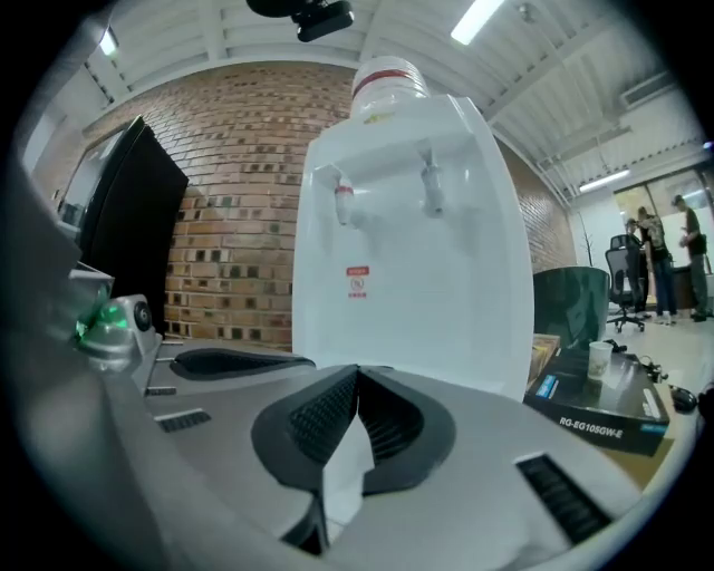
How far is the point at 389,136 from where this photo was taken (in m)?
0.186

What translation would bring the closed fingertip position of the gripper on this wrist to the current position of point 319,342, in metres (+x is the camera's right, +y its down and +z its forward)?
(-0.047, 0.036, 0.121)

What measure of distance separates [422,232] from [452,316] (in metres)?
0.105

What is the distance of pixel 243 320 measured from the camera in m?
0.549

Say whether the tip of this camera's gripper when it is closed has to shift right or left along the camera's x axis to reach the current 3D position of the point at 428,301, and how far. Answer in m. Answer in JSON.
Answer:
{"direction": "right", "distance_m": 0.090}

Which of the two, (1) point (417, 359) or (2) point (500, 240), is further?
(1) point (417, 359)

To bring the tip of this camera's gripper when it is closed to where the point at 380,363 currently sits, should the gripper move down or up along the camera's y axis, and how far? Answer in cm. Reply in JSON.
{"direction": "down", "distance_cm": 5.2}

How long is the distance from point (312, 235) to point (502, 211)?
0.241 meters

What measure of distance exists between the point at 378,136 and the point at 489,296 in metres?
0.248

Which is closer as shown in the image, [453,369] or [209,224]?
[453,369]

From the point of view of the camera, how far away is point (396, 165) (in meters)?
0.202

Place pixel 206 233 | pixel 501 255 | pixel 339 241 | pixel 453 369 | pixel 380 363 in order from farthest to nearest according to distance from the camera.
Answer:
pixel 206 233, pixel 339 241, pixel 380 363, pixel 453 369, pixel 501 255

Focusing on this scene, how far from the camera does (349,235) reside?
233 mm

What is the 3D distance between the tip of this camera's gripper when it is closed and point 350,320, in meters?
0.115

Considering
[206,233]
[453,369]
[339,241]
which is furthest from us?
[206,233]

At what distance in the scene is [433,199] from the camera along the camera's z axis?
0.617ft

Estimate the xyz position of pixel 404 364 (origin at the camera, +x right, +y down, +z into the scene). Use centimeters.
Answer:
(5.7, 10.2, 18.8)

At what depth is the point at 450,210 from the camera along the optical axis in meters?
0.179

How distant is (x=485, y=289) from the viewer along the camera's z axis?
152 millimetres

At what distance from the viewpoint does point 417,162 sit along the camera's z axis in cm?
19.1

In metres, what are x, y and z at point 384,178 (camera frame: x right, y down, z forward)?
(0.039, -0.146, 0.218)

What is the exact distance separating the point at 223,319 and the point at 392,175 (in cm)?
70.2

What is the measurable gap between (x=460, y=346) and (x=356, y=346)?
0.128 m

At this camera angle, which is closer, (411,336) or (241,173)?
(411,336)

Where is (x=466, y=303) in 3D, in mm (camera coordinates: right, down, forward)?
(121, 26, 166)

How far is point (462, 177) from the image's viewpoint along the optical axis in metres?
0.166

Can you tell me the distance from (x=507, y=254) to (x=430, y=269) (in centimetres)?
8.4
